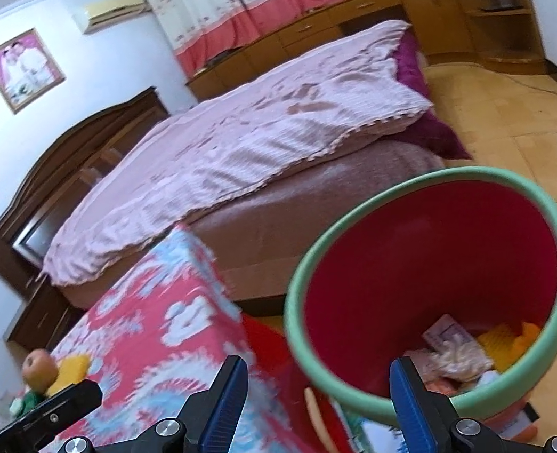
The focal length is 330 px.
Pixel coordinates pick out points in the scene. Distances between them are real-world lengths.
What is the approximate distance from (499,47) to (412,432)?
2.538 meters

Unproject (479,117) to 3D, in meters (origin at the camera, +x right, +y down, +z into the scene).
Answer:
(0.961, -0.583, 1.358)

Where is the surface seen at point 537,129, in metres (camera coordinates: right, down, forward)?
(1.097, -0.484, 1.079)

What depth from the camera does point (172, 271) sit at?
426 millimetres

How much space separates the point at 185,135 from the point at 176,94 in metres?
1.658

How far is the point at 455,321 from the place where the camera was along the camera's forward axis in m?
0.394

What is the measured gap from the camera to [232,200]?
0.780 metres

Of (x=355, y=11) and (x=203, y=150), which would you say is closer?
(x=203, y=150)

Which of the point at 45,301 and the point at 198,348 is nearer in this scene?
the point at 198,348

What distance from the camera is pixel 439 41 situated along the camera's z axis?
208.5 centimetres

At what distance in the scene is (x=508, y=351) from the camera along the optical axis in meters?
0.314

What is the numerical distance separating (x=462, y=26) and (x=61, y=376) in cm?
278.8

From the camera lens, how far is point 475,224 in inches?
11.70

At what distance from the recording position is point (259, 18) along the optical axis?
2.777 m

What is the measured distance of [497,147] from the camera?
1123 mm

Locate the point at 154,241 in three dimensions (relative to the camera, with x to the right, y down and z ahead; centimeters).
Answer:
(-37.5, 3.5, 95.0)

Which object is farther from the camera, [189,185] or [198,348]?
[189,185]

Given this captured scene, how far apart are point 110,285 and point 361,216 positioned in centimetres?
123.0

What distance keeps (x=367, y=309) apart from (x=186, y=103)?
3362 millimetres

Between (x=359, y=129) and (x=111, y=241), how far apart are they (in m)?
0.971

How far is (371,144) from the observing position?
605 mm

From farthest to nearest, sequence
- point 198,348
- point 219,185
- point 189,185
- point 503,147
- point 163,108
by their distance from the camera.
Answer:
1. point 163,108
2. point 503,147
3. point 189,185
4. point 219,185
5. point 198,348

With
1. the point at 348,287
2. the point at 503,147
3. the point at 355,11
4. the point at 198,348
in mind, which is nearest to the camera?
the point at 198,348
